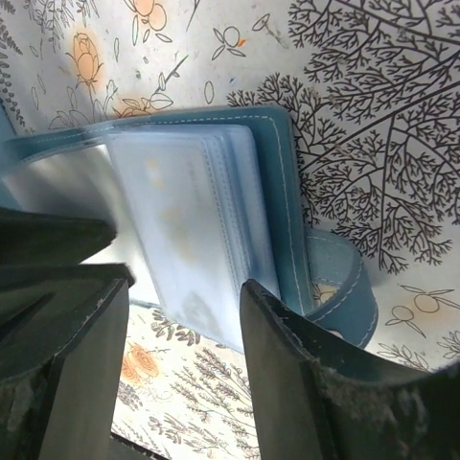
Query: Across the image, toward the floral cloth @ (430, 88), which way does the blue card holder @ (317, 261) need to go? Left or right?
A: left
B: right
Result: B
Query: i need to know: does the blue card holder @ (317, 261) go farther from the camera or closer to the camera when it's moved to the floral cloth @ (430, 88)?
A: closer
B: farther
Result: A
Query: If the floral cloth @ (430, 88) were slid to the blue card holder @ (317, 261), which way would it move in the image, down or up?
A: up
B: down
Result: B
